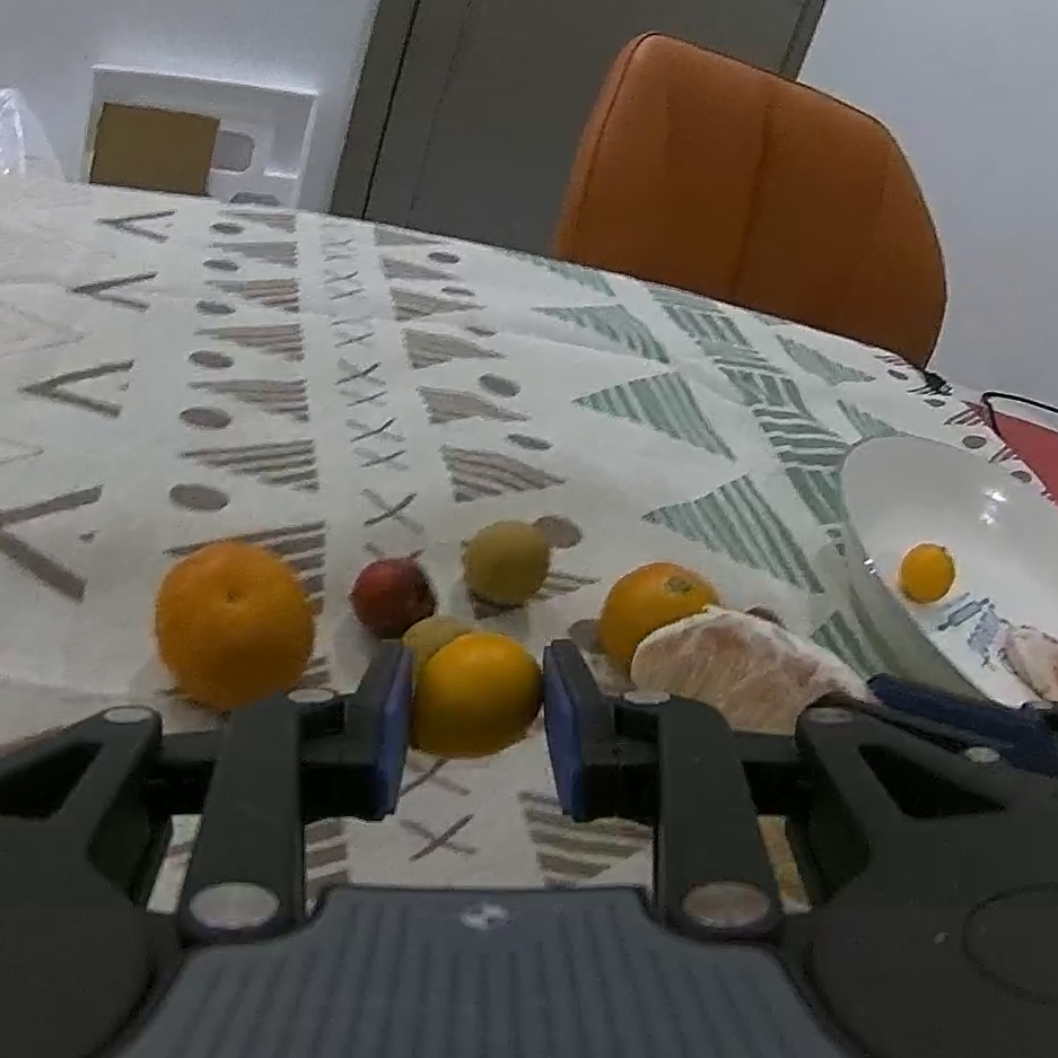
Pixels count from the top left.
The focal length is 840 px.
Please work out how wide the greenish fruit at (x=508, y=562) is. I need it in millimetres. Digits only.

27

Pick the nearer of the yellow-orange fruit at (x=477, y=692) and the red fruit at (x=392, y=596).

yellow-orange fruit

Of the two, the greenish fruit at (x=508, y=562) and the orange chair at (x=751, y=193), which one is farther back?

orange chair

